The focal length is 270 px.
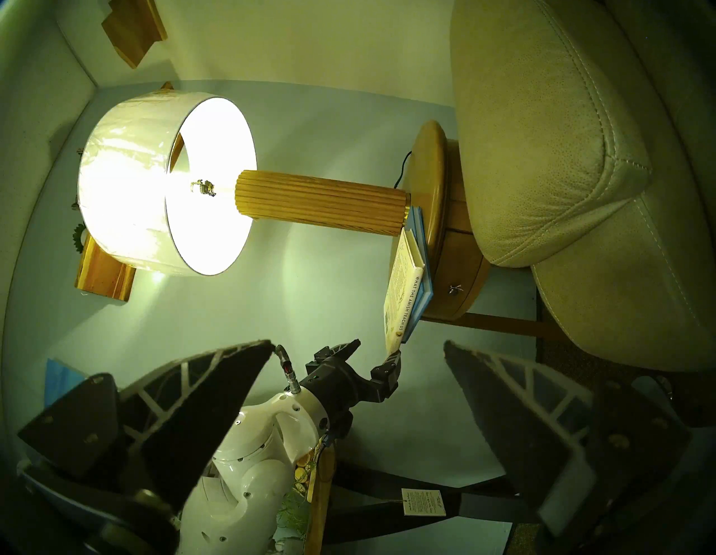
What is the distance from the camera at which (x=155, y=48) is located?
1.013 m

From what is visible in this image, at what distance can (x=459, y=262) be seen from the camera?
47.3cm

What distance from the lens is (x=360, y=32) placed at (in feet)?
3.087

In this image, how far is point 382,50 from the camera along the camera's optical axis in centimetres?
100.9

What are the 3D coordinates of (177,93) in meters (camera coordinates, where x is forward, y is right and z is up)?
(0.533, -0.399, 0.404)

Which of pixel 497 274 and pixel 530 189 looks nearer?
pixel 530 189

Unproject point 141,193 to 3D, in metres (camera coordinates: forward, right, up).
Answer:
(0.466, -0.404, 0.151)

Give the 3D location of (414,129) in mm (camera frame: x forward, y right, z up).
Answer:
(1198, 277, 652)

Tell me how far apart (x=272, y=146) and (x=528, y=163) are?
1.171 meters

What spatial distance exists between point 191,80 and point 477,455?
83.59 inches

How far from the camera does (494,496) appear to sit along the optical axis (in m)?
0.605

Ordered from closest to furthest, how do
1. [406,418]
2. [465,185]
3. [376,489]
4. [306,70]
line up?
[465,185] → [376,489] → [406,418] → [306,70]

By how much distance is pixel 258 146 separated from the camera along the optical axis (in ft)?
3.732

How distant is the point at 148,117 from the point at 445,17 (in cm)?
102.2

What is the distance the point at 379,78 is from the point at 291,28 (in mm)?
435

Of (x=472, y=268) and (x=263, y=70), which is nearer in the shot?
(x=472, y=268)

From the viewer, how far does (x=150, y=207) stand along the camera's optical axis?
47.7cm

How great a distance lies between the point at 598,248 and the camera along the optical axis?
0.563ft

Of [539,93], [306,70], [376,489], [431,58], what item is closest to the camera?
[539,93]

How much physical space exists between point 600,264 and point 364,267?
855mm

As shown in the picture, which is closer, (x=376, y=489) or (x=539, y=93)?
(x=539, y=93)

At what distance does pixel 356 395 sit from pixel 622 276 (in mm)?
328

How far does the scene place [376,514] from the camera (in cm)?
53.2
